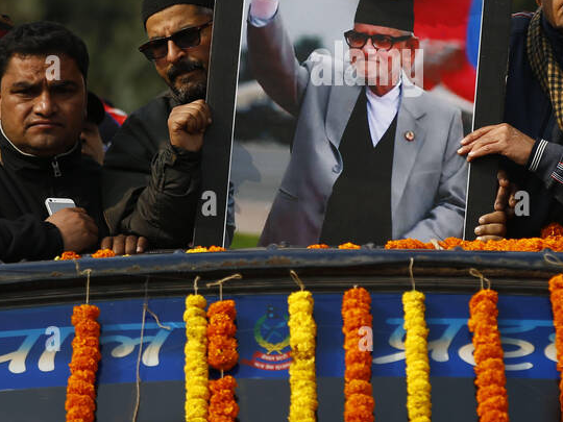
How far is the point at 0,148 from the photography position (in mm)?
5603

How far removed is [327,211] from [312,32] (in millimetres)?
493

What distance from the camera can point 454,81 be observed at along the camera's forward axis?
514 centimetres

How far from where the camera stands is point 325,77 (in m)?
5.14

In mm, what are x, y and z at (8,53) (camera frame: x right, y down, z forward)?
(-805, -465, 5651)

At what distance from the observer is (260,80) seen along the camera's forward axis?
5098mm

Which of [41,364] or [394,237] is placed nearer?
[41,364]

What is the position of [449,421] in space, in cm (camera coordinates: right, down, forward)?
(33, 41, 374)

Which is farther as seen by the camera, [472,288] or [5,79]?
[5,79]

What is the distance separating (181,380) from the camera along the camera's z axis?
3.81 metres

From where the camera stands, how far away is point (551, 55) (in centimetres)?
525

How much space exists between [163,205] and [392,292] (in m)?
1.28

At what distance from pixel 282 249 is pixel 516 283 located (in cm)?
51

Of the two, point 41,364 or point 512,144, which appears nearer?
point 41,364

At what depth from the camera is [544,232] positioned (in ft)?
16.5

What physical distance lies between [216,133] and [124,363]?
1296 millimetres

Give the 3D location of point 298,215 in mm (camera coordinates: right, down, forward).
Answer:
(46, 11, 5056)

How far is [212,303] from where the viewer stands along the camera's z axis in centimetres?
390

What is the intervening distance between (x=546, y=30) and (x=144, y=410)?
2014 millimetres

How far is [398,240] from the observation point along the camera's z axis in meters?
4.89

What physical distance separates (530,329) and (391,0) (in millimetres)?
1547
